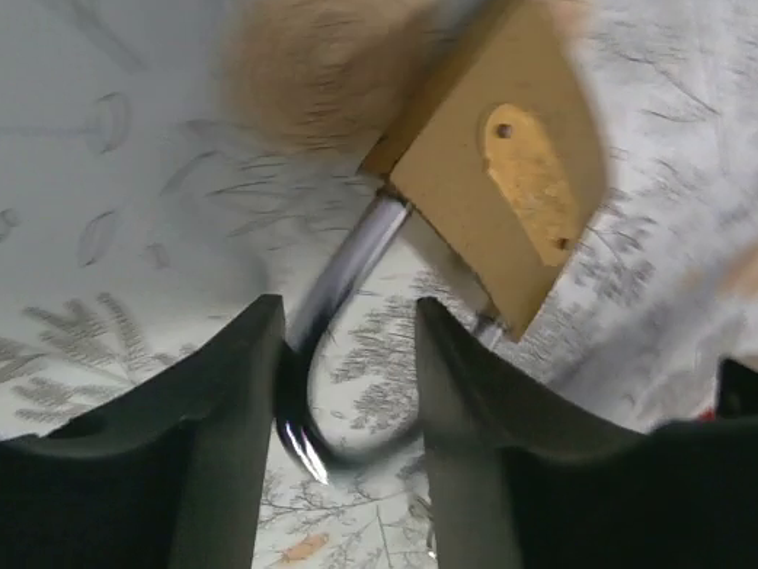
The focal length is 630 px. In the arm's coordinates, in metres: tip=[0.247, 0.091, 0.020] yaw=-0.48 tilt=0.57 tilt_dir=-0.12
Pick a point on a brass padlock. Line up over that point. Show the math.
Brass padlock: pixel (488, 157)
Where the gripper would land: (340, 296)
Gap right in the image ≈ 0.029 m
Gap up in the image ≈ 0.037 m
Image right, in the arm's axes = (cos(yaw), sin(yaw)) = (cos(-0.48), sin(-0.48)) = (0.887, -0.462)
Image up, in the arm's axes = (-sin(yaw), cos(yaw)) = (0.462, 0.887)
Move = gap right · image right + gap up · image up = 0.029 · (0.887, -0.462) + 0.037 · (0.462, 0.887) = (0.043, 0.019) m
New position = tip + move = (0.247, 0.091) + (0.043, 0.019) = (0.290, 0.110) m
Length of the move = √(0.043² + 0.019²) = 0.047 m
Already lined up (within 0.02 m)? 0.047 ≥ 0.02, so no
